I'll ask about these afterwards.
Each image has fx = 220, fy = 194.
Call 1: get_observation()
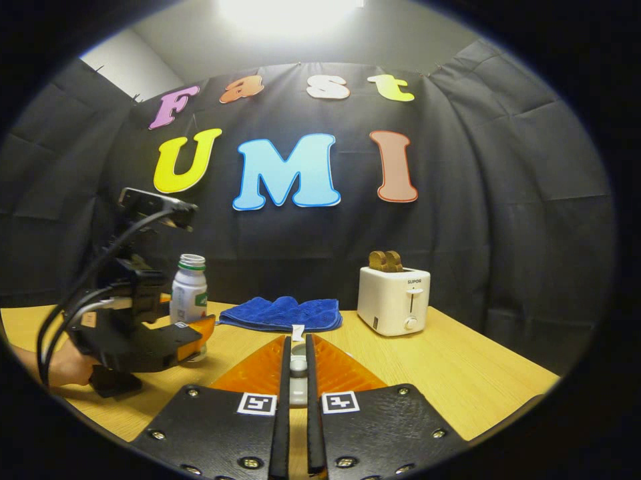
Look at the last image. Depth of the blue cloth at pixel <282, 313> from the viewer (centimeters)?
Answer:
50.5
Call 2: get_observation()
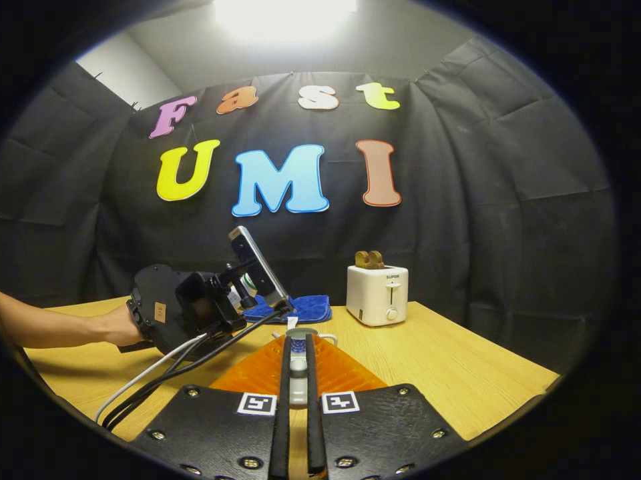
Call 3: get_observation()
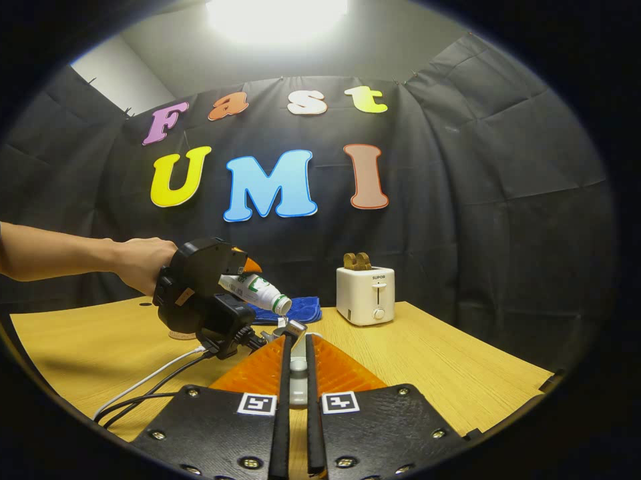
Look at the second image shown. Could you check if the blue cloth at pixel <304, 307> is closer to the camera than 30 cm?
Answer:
no
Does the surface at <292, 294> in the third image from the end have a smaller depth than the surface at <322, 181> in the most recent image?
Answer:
yes
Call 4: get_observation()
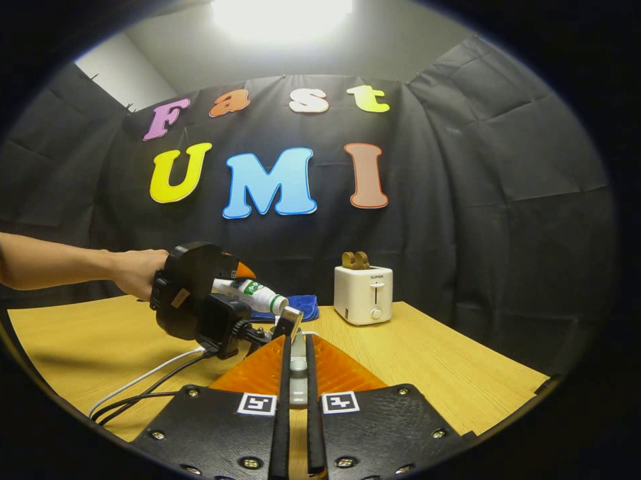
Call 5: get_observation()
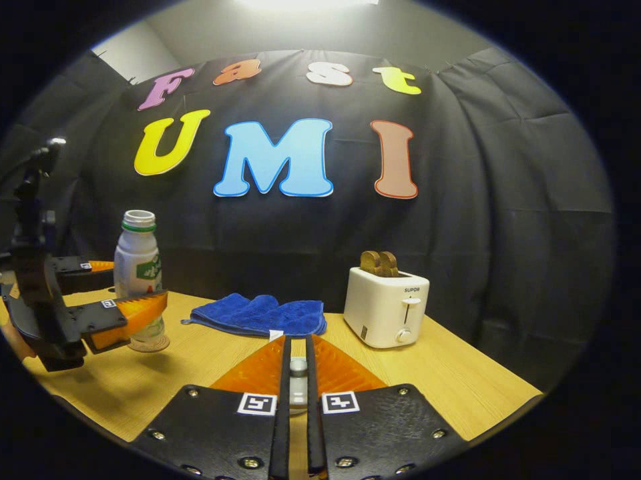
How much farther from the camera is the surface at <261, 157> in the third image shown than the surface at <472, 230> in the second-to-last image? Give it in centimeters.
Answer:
15.8
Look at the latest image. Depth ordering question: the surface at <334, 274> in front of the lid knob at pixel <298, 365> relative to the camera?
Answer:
no
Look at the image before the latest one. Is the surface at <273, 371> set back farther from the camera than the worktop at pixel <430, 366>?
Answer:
no
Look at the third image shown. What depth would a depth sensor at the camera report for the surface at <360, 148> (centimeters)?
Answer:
82.7
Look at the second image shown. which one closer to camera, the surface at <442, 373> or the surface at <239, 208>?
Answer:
surface at <442, 373>
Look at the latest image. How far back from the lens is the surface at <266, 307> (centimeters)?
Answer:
49.4
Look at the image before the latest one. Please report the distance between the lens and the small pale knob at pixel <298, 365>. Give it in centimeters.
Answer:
9.4
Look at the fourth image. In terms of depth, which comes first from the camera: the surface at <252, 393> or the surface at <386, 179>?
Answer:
surface at <252, 393>
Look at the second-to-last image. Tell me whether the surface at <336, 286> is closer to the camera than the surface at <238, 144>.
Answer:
yes
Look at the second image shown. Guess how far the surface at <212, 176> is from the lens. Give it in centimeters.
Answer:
76.0
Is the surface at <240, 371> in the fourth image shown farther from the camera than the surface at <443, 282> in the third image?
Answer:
no
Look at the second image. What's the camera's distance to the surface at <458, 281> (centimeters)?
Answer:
65.8
